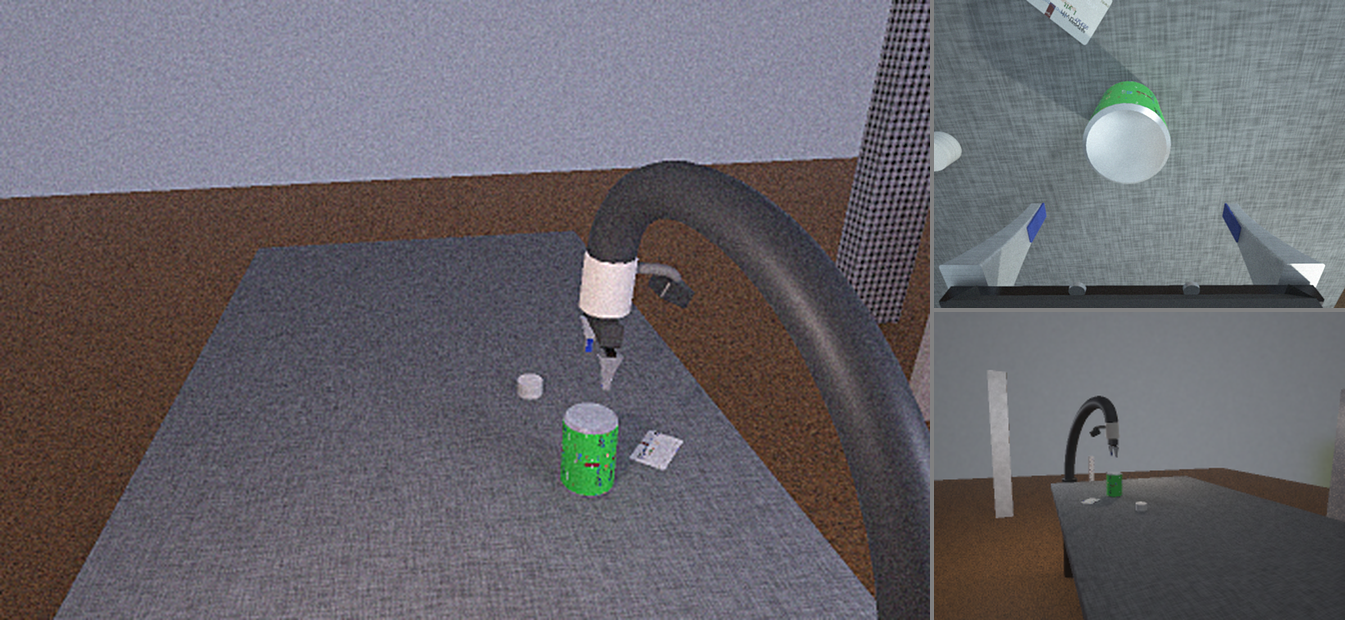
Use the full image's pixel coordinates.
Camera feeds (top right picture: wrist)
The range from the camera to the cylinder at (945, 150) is two hundred eighty-two millimetres.
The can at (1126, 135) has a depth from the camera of one hundred eighty-six millimetres.
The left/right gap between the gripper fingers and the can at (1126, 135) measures seven millimetres left.
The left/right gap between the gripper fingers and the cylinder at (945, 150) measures two hundred thirty-one millimetres left.
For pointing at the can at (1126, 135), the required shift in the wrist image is up.
